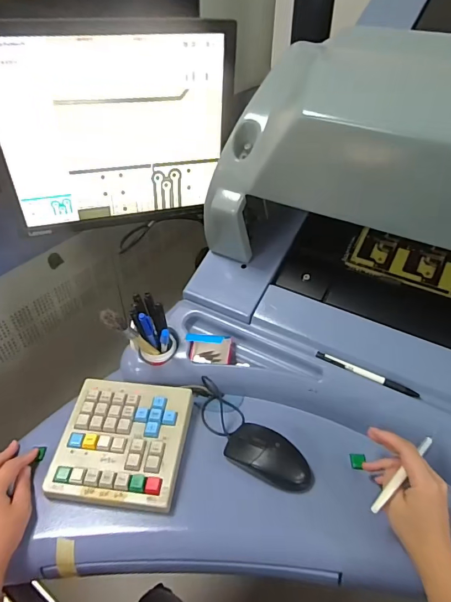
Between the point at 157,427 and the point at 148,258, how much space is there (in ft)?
2.691

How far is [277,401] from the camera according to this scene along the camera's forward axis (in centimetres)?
58.2

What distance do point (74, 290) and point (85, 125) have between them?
20.21 inches

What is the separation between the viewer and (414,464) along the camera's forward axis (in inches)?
17.03

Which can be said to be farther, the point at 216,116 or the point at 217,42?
the point at 216,116

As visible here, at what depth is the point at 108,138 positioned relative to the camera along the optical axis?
634mm

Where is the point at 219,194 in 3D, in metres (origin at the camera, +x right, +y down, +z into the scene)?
(-0.009, -0.150, 0.572)

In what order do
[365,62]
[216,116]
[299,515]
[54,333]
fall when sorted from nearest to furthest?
[299,515] < [216,116] < [365,62] < [54,333]

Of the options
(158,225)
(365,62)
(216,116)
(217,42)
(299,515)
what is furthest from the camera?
(158,225)

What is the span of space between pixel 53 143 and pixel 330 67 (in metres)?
0.690

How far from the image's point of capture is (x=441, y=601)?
396mm

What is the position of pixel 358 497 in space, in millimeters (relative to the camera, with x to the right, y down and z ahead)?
(167, 246, 509)

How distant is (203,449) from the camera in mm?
556

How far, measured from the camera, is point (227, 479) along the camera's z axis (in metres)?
0.552

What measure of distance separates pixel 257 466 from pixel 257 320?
209 millimetres

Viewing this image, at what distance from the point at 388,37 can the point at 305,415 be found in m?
0.815

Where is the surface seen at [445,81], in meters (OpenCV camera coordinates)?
(0.444, -0.444, 0.820)

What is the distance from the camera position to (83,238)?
1.003 meters

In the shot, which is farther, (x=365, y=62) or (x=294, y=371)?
(x=365, y=62)

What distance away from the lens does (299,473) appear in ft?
1.652

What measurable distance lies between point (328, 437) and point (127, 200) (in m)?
0.499

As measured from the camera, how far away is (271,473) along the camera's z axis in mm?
506

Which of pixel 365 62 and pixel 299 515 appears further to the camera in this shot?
pixel 365 62
